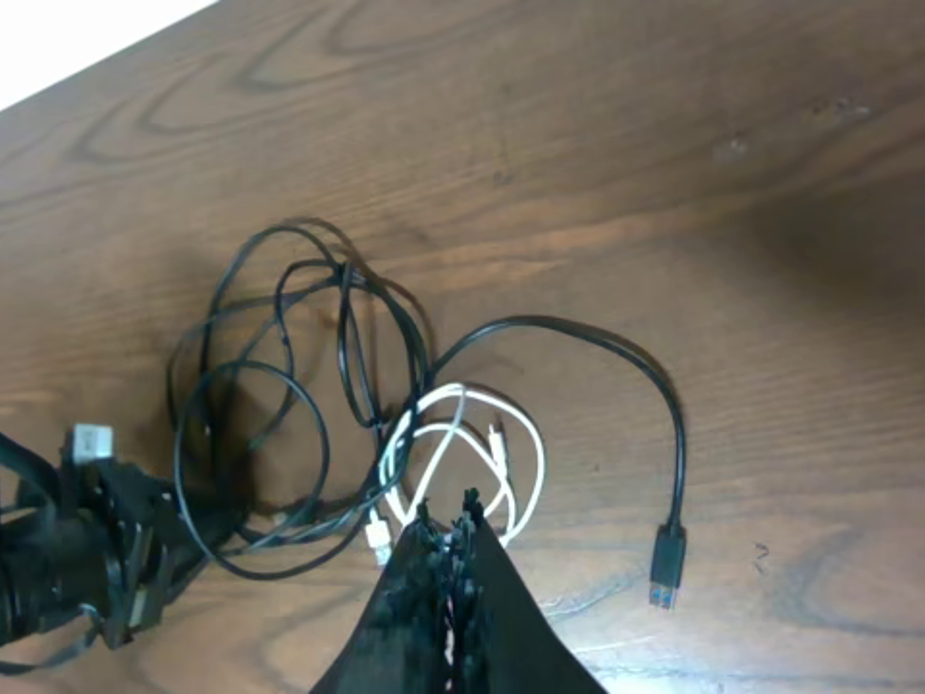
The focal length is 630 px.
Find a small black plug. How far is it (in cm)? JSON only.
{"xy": [669, 540], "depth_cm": 33.8}
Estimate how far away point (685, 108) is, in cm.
39.3
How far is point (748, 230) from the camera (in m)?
0.363
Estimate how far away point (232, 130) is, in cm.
54.1
